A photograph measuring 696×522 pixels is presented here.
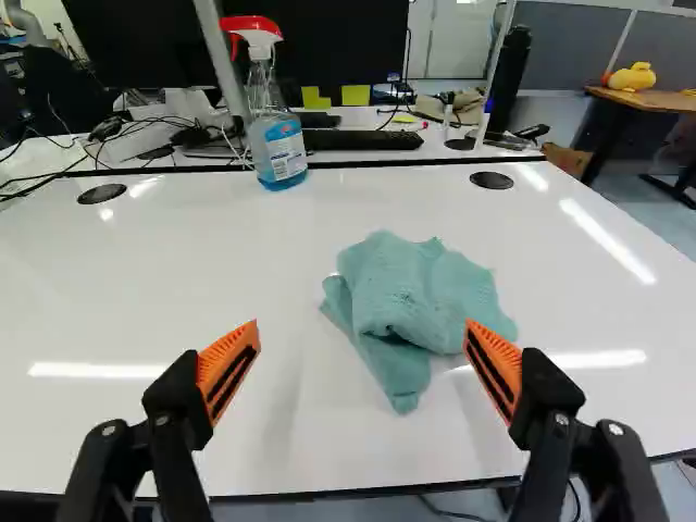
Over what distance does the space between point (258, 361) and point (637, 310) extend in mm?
410

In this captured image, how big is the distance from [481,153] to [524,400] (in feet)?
2.20

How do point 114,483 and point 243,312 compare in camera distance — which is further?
point 243,312

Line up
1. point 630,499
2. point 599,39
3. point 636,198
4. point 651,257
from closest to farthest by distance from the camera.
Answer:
point 630,499 < point 651,257 < point 599,39 < point 636,198

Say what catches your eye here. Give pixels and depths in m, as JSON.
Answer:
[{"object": "black keyboard", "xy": [361, 140], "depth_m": 0.661}, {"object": "spray bottle", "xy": [280, 135], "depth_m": 0.462}, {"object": "white table", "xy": [164, 295], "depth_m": 0.305}, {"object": "green towel", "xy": [419, 299], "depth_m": 0.222}]

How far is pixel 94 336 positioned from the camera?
0.26 m

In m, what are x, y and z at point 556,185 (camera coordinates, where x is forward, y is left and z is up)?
(0.510, -0.396, 0.170)

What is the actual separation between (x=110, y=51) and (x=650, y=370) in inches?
41.45

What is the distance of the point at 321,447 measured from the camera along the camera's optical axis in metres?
0.19

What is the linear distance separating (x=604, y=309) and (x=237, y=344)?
37.0 cm

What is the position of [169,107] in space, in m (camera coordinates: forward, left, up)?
(0.697, 0.514, 0.447)

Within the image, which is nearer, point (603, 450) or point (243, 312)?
point (603, 450)

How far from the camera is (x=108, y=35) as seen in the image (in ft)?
1.73

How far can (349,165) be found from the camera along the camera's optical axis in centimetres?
61.9

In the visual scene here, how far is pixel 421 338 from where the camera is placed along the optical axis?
0.22 m

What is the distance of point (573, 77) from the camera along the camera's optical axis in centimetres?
222.6

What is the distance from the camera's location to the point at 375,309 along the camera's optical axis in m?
0.21

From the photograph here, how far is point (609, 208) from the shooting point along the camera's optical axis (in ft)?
1.45
